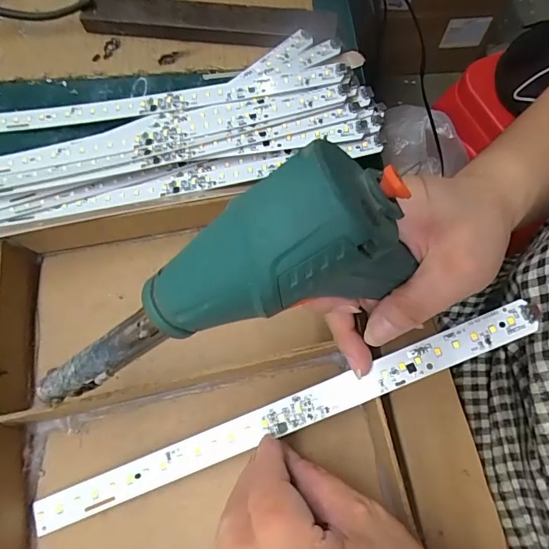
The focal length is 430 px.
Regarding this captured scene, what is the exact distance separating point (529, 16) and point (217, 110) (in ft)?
5.758

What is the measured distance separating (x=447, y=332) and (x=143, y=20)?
343mm

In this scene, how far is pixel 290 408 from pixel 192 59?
29.0 cm

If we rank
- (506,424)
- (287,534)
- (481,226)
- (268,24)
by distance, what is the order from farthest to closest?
1. (268,24)
2. (506,424)
3. (481,226)
4. (287,534)

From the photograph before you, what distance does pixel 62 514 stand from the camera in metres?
0.245

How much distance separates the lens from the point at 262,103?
0.998 feet

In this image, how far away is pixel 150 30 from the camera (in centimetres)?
35.7

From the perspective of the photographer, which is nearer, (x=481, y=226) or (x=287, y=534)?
(x=287, y=534)

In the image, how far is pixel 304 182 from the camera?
125 millimetres

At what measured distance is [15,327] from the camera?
10.43 inches

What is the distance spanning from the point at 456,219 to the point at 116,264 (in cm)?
22.0

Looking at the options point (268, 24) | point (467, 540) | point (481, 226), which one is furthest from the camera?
point (268, 24)

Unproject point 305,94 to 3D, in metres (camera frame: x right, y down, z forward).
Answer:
(0.023, -0.130, 0.299)

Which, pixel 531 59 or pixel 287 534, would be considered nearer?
pixel 287 534

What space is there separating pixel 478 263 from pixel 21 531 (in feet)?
0.884

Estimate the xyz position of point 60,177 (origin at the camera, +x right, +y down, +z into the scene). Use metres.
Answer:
(-0.149, -0.068, 0.303)

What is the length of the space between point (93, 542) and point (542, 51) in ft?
2.845

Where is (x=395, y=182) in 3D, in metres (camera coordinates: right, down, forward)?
(0.041, -0.031, 0.139)

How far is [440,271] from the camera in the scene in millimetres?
190

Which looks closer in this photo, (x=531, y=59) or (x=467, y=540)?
(x=467, y=540)

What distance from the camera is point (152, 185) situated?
0.301 meters

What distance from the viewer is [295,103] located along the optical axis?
0.297m

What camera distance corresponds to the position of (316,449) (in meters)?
0.249
